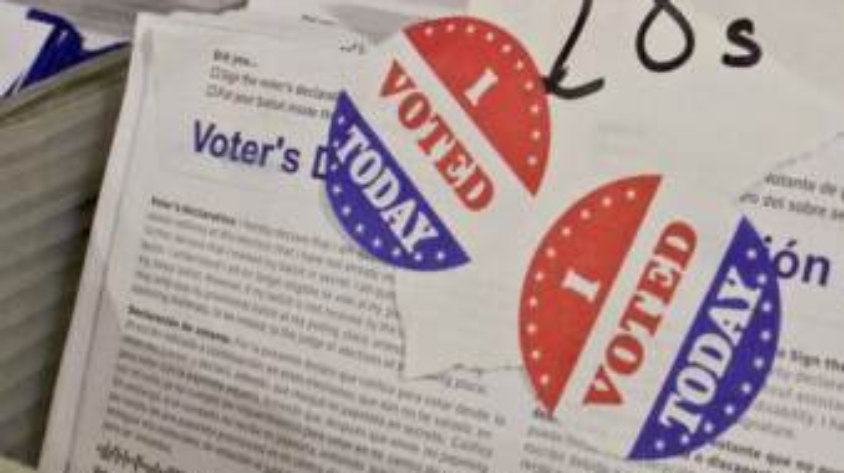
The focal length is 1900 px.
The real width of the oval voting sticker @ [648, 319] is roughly 5 cm.
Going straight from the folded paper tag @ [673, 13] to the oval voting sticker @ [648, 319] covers 6 cm.
